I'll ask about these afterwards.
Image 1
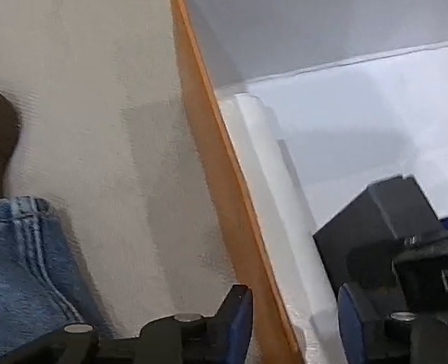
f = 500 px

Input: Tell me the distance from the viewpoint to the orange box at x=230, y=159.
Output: 182 millimetres
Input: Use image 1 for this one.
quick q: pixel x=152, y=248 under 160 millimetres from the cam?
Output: No
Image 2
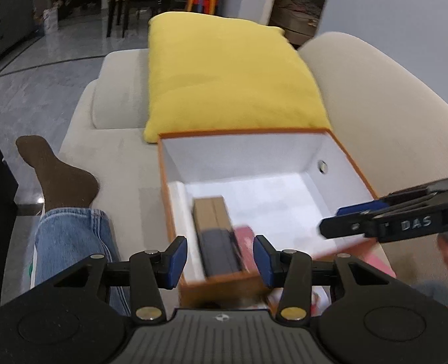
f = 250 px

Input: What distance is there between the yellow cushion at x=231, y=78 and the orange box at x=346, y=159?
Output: 292 millimetres
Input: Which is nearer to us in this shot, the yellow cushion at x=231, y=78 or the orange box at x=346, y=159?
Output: The orange box
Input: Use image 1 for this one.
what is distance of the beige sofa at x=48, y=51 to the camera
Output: 350 millimetres
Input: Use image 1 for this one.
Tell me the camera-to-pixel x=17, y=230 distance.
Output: 254 millimetres
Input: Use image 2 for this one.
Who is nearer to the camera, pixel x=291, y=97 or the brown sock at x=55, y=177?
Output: The brown sock at x=55, y=177
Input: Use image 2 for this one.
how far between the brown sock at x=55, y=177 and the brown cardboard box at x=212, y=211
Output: 280 millimetres
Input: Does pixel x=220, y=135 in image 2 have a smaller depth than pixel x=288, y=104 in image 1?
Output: No
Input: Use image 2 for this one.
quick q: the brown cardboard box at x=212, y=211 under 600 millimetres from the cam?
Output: Yes
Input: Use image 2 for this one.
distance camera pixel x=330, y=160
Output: 411 millimetres
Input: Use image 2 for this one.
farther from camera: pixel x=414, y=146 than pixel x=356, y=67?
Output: No
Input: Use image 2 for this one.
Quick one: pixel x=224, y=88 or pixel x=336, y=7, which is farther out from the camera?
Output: Pixel x=336, y=7
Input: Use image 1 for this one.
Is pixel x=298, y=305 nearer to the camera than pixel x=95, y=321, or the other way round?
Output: Pixel x=298, y=305
